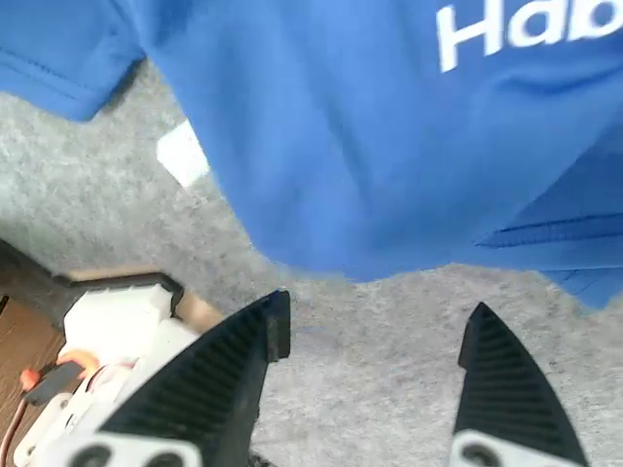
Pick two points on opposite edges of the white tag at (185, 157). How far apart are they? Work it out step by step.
True size ≈ 2.2 cm
Endpoints: (167, 133), (199, 177)
Size in pixels = √((199 − 167)² + (177 − 133)²) = 54 px
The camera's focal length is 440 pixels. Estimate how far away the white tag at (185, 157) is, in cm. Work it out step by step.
Depth = focal length × true size ÷ size in pixels = 440 × 2.2 ÷ 54 = 17.9 cm
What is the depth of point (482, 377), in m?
0.095
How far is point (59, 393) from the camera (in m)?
0.254
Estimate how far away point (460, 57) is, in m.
0.143
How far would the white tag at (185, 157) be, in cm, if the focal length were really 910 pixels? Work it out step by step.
Depth = focal length × true size ÷ size in pixels = 910 × 2.2 ÷ 54 = 37.1 cm
